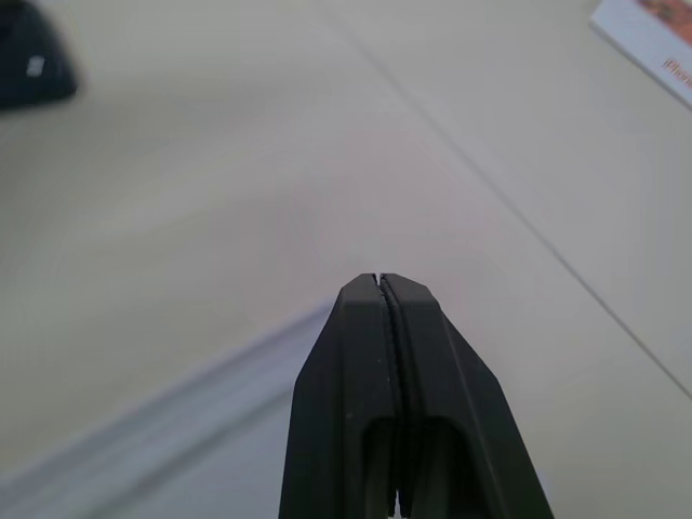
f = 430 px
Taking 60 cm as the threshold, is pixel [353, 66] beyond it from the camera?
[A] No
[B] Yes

A

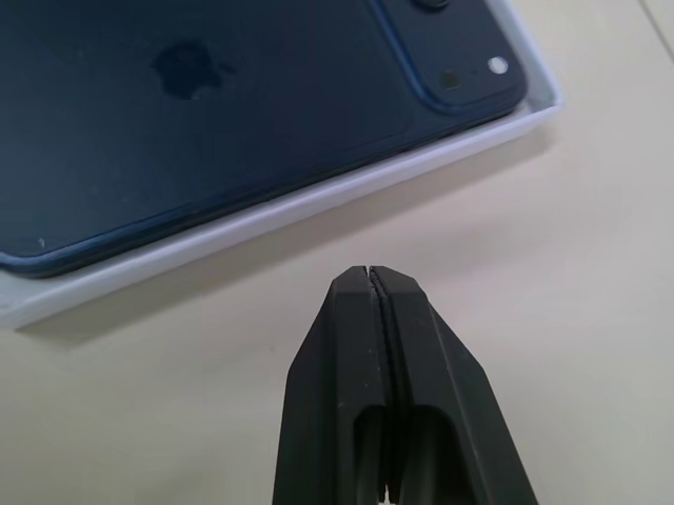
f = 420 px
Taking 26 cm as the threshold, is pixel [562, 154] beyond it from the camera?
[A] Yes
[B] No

B

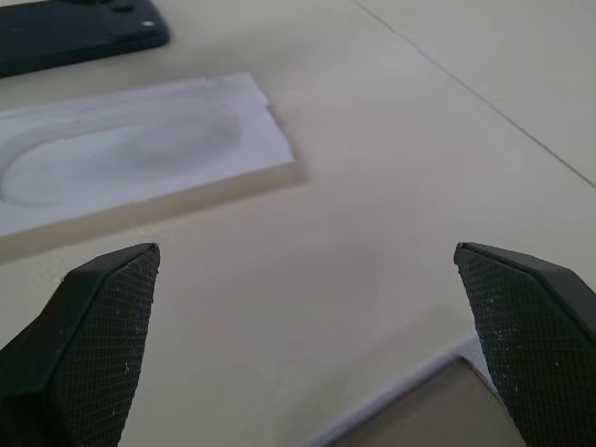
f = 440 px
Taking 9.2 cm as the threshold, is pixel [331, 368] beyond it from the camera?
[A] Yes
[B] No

A

